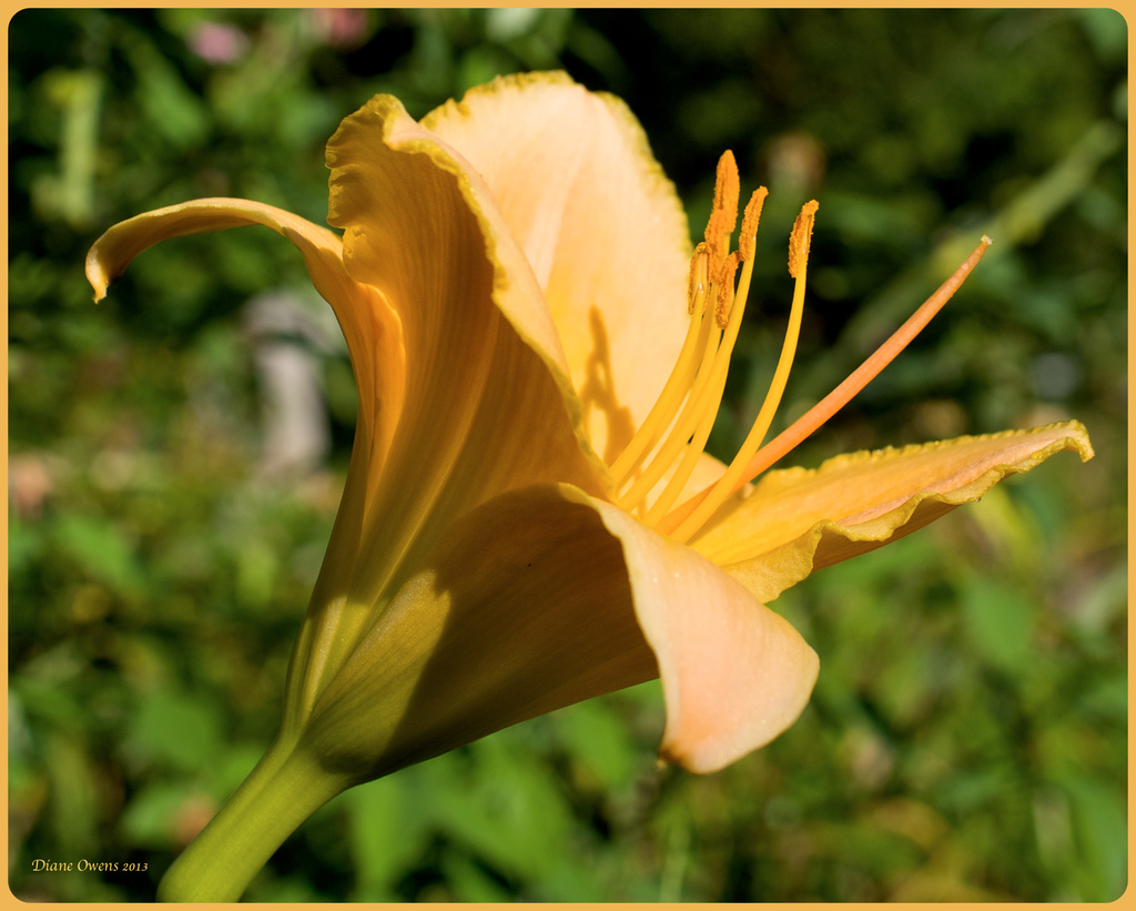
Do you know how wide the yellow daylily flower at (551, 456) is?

110 millimetres

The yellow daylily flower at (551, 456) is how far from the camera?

141 millimetres

